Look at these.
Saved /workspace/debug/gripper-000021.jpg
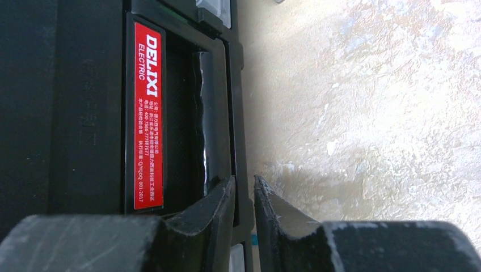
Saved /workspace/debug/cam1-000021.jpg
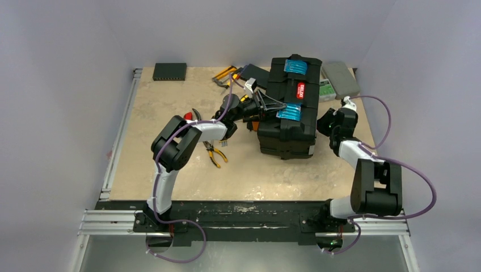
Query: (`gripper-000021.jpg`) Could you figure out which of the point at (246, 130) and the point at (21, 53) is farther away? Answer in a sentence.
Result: Of the point at (246, 130) and the point at (21, 53), the more remote from the camera is the point at (246, 130).
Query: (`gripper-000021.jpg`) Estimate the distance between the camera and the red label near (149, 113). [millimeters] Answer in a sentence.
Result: Looking through the camera, the red label near (149, 113) is about 106 millimetres away.
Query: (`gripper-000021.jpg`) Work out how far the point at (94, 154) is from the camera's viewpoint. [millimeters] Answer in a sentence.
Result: The point at (94, 154) is at a depth of 87 millimetres.
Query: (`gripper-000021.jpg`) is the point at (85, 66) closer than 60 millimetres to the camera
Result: No
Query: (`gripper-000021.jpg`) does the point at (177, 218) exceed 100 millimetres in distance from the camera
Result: No
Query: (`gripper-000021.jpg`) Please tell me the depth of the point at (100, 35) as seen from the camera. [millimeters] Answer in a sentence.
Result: The point at (100, 35) sits 94 millimetres from the camera.
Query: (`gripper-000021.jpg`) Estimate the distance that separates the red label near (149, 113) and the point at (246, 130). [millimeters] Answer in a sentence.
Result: Measured in 3D, the distance from the red label near (149, 113) to the point at (246, 130) is 135 millimetres.
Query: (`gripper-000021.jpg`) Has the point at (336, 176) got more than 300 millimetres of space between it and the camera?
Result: No
